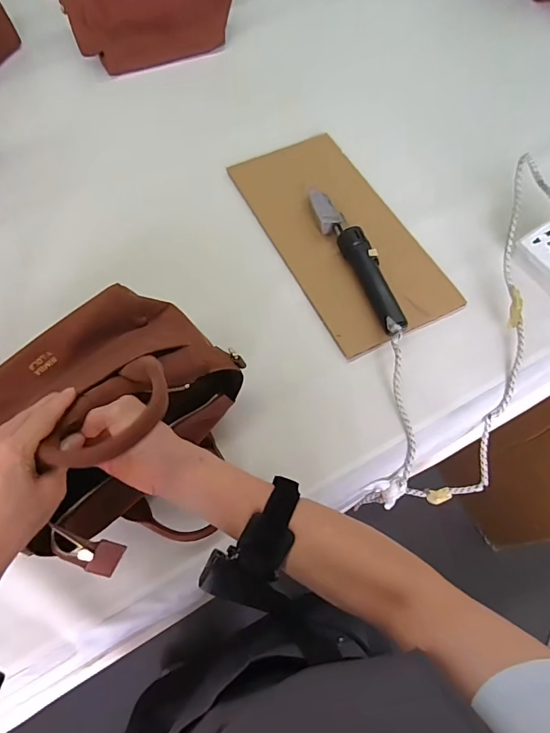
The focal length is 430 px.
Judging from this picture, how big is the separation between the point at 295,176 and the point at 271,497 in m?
0.545

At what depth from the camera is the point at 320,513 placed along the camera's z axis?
31.9 cm

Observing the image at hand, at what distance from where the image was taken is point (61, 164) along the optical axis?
0.793m

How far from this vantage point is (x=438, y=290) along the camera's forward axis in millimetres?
610

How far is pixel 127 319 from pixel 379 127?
0.661 metres

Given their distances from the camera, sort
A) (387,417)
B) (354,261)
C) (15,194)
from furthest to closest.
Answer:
(15,194) → (354,261) → (387,417)

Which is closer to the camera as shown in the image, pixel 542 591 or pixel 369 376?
pixel 369 376

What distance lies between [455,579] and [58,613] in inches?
53.59

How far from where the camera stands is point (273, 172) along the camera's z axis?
70.7 cm

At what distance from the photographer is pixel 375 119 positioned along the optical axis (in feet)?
2.820

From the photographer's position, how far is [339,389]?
0.541m

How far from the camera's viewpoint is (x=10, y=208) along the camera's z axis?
0.676m

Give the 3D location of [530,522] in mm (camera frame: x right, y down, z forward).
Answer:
(617, 382, 1040)

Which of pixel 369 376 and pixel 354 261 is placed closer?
pixel 369 376

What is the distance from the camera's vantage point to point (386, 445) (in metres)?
0.517

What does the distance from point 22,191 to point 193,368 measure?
50.5 cm

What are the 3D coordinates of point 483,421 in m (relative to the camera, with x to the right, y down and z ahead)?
(0.273, 0.075, 0.573)

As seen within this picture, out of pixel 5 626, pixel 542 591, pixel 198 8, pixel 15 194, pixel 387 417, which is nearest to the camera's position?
pixel 5 626

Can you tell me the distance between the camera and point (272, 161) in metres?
0.716

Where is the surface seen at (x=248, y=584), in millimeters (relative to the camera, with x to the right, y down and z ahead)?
(-21, 171, 323)

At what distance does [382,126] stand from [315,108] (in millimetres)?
154

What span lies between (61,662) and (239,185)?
0.679 meters

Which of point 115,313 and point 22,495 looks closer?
point 22,495
